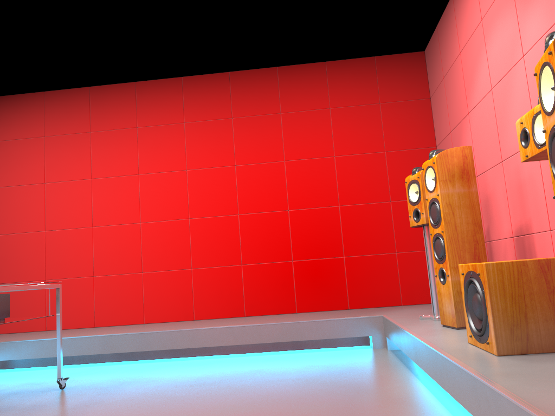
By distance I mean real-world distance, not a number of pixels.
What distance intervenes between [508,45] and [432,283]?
1578 mm

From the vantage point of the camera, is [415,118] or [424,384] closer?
[424,384]

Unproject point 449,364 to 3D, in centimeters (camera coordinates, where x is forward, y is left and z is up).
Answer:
(189, -68, -62)

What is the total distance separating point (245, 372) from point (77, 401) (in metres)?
1.03

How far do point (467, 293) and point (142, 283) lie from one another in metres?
3.43

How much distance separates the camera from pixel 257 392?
2625 millimetres

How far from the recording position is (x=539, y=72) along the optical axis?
1.54 m

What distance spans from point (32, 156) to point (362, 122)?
11.3 ft

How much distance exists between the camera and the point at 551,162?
59.1 inches

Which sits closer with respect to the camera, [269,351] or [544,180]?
[544,180]

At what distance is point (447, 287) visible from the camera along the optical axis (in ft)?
8.98

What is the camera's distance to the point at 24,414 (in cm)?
254

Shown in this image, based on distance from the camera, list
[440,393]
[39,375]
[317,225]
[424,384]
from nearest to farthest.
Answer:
[440,393] < [424,384] < [39,375] < [317,225]

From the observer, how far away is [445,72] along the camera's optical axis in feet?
13.8

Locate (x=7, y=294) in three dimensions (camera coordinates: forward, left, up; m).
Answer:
(2.86, 1.61, -0.52)

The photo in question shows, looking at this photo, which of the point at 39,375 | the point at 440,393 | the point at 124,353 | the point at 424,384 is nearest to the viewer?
the point at 440,393

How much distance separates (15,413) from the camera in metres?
2.58

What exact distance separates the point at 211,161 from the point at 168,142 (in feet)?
1.63

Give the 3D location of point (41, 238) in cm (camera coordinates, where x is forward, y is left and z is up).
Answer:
(491, 241, -31)

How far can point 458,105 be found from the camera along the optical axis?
394cm

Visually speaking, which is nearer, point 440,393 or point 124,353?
point 440,393

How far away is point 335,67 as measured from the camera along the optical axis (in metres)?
4.90

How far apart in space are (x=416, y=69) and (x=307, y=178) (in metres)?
1.56
